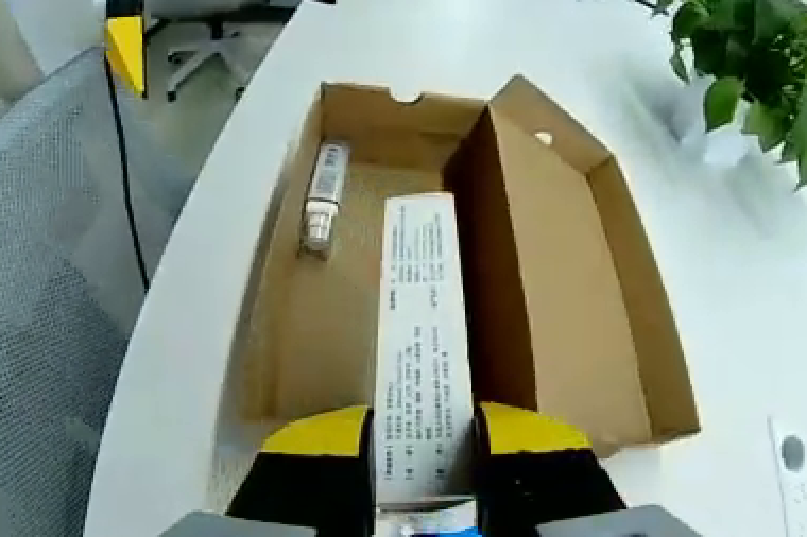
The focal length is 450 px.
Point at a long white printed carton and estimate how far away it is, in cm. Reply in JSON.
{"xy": [423, 340], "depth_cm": 13.1}
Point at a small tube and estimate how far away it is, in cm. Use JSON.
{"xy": [321, 196], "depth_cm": 36.4}
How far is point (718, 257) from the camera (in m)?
0.442
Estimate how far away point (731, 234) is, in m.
0.476
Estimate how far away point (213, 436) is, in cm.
24.9
